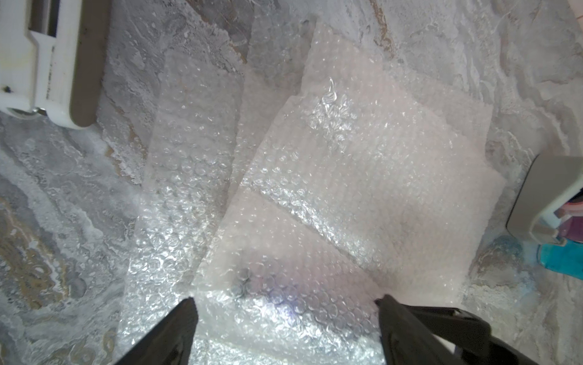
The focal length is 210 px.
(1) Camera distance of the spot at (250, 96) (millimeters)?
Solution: 174
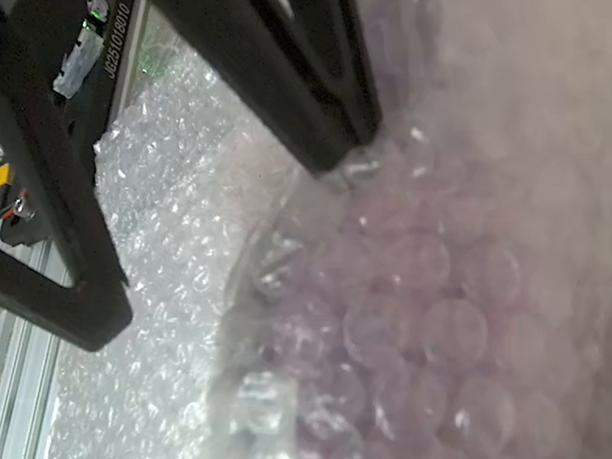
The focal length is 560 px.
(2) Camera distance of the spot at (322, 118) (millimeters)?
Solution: 91
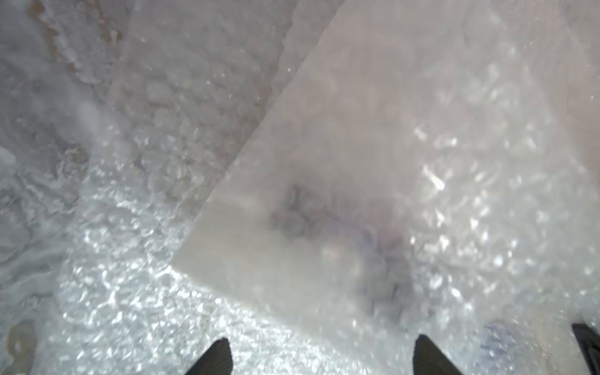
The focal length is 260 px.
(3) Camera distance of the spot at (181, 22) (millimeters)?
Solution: 123
